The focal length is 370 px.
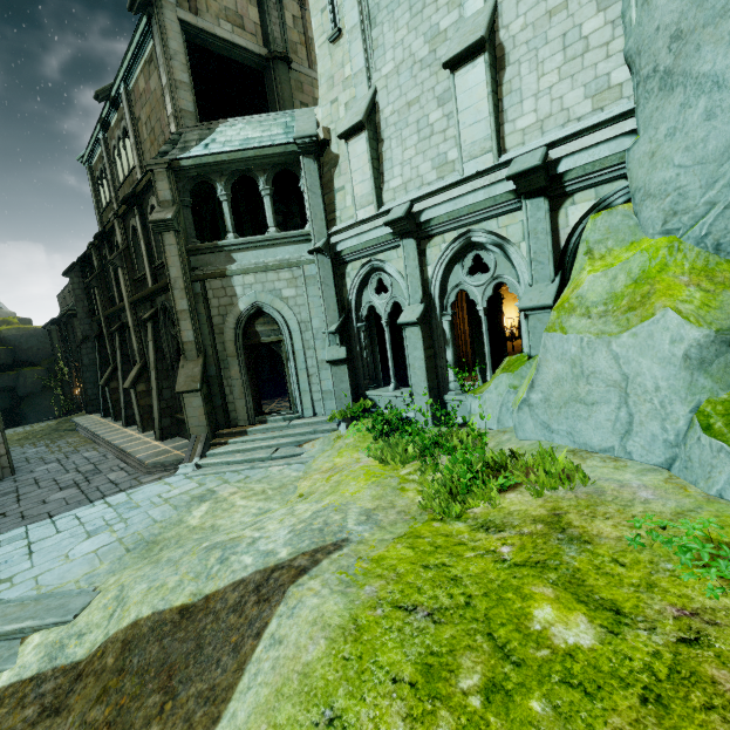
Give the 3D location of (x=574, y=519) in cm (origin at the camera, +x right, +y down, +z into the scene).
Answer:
(239, 176, 425)

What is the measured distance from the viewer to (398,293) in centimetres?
1088

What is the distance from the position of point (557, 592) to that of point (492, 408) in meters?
5.35

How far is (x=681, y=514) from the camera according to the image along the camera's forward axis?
4.06 metres

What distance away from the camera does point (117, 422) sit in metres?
19.1

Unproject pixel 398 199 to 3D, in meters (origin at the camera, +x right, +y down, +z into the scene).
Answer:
(0.89, -4.30, 9.77)

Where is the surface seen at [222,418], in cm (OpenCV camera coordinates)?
(-480, 182, 1261)

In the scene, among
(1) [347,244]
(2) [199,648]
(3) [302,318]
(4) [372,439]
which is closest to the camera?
(2) [199,648]

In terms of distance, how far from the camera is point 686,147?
519 centimetres

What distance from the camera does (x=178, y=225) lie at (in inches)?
462

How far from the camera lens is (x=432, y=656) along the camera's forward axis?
3042mm

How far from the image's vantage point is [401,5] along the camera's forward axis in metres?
9.32

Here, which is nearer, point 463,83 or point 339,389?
point 463,83

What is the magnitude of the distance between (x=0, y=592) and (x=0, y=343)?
46026 millimetres

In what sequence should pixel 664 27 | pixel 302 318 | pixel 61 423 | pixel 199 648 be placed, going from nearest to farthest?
pixel 199 648 → pixel 664 27 → pixel 302 318 → pixel 61 423

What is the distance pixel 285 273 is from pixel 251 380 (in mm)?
3700

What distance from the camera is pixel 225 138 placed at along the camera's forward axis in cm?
1213

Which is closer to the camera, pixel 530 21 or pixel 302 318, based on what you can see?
pixel 530 21

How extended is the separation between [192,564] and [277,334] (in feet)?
26.8

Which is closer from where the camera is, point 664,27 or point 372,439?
point 664,27

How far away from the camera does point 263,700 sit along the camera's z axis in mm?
3211

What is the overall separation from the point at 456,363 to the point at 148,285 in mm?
11688

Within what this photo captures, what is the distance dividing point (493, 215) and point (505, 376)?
3.56 m
